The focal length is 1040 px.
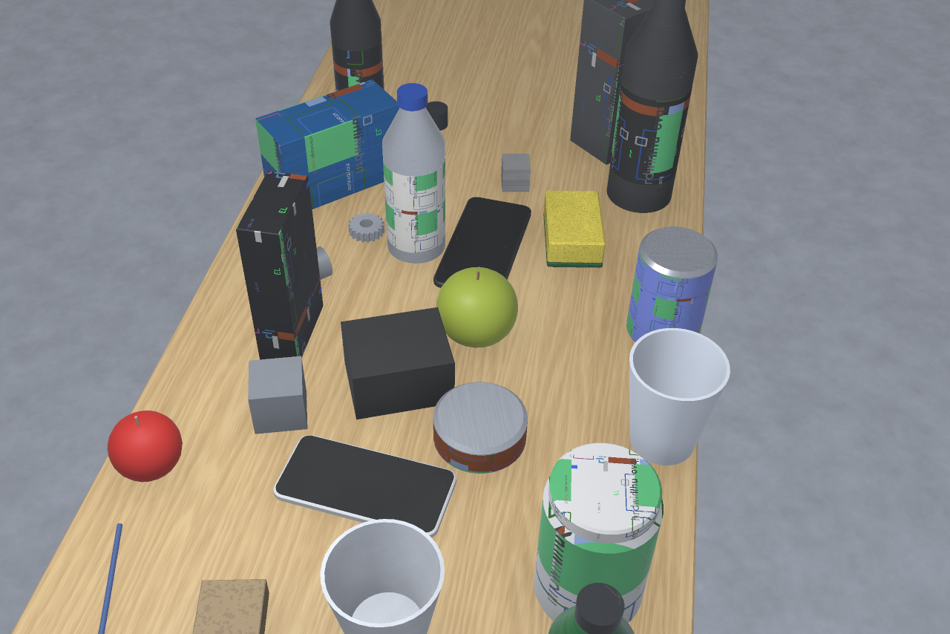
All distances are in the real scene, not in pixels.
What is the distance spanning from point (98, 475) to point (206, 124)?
5.922ft

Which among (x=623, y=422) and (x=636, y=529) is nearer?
(x=636, y=529)

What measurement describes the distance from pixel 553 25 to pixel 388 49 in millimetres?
246

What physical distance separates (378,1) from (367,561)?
993mm

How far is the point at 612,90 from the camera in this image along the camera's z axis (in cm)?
119.0

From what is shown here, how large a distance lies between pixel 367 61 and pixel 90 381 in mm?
1034

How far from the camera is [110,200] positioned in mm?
2351

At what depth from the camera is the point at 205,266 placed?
2.198m

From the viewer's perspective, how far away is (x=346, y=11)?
46.93 inches

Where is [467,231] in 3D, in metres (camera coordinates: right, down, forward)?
(-0.008, -0.095, 1.151)

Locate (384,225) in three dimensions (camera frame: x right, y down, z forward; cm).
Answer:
(-10.2, -10.3, 116.0)

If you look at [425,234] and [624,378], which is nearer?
[624,378]

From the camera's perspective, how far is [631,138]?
1132mm

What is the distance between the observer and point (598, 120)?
1.233 metres

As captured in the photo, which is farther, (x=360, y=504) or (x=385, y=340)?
(x=385, y=340)

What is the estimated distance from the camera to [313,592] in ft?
2.740

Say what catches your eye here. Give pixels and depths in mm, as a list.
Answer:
- cube [516, 172]: 1198 mm
- can [479, 427]: 915 mm

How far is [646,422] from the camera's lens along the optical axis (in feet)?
2.939
